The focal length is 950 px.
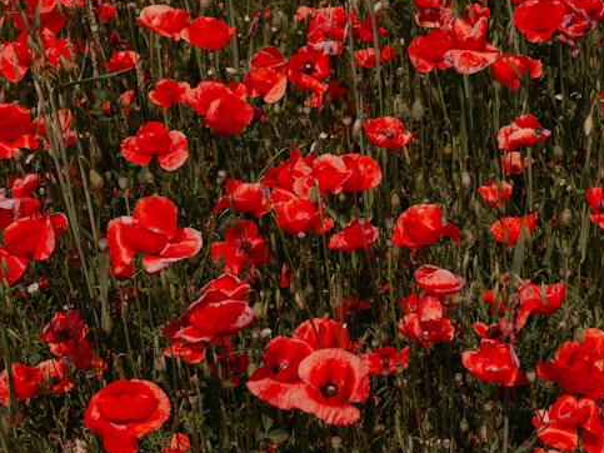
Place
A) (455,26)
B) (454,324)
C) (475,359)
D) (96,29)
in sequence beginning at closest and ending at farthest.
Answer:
(475,359) < (454,324) < (455,26) < (96,29)

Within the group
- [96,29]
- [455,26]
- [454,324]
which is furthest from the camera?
[96,29]

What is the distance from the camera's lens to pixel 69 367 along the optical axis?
2228mm

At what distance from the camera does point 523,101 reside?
3134mm

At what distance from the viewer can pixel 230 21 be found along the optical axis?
130 inches

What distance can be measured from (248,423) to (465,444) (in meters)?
0.56

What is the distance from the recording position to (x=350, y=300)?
2.48 meters

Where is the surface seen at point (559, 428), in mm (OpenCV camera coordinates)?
(512, 401, 1864)

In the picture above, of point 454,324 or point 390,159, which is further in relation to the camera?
point 390,159

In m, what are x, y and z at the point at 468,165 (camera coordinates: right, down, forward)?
(0.54, -0.20, 3.06)

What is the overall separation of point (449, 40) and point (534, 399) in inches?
46.0

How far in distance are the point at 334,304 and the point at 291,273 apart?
0.49 metres

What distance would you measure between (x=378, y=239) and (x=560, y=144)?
2.85ft

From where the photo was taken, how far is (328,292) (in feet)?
8.11

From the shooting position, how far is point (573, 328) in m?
2.35

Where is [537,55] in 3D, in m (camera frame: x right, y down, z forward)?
(0.91, -0.66, 3.65)

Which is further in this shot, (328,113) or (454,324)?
(328,113)

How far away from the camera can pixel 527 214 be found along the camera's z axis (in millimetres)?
2592

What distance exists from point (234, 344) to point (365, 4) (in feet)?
3.80

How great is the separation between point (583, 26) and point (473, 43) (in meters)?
0.32

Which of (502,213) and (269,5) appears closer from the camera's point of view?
(502,213)

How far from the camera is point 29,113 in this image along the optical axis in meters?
2.79

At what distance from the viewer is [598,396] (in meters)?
1.86
